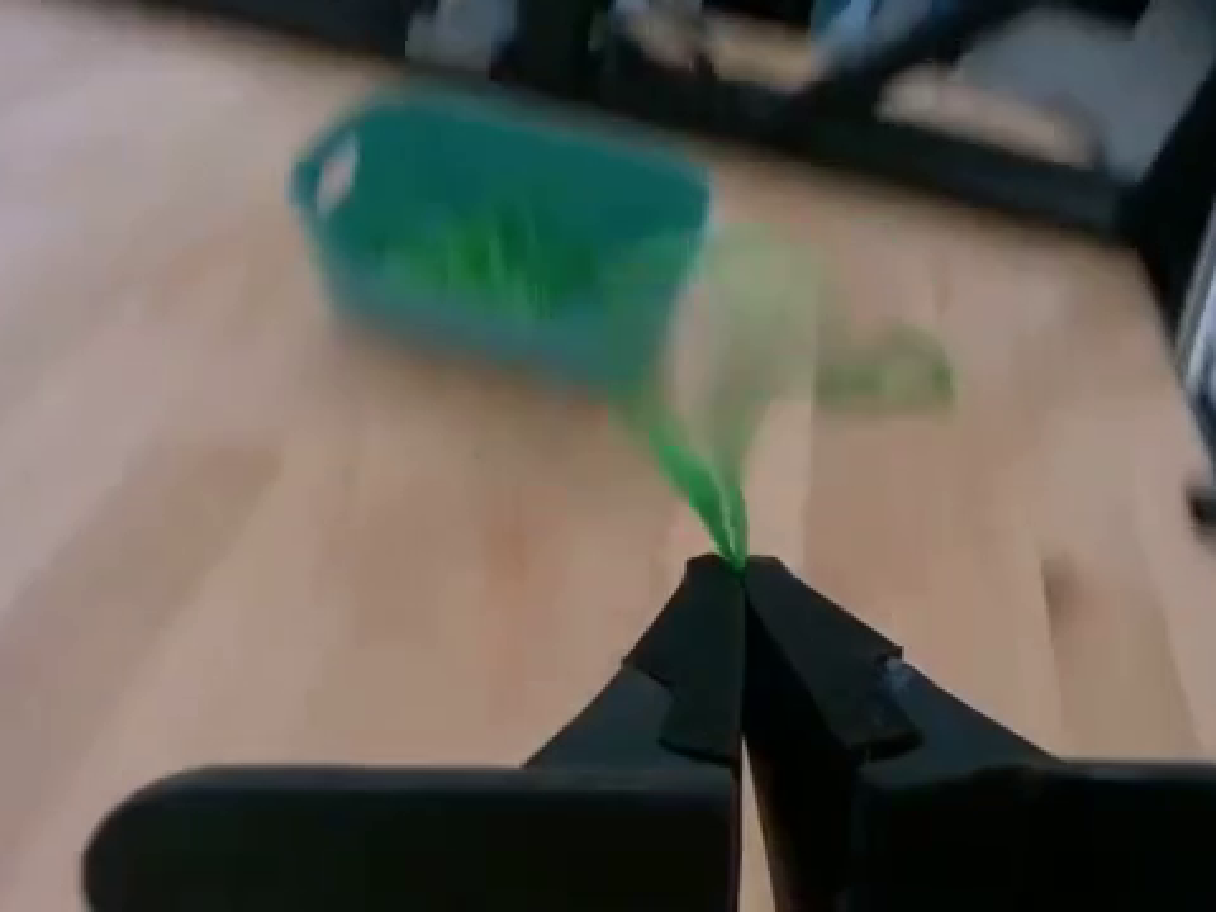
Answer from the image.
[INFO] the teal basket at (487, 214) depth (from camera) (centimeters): 37.7
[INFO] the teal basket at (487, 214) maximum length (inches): 6.3
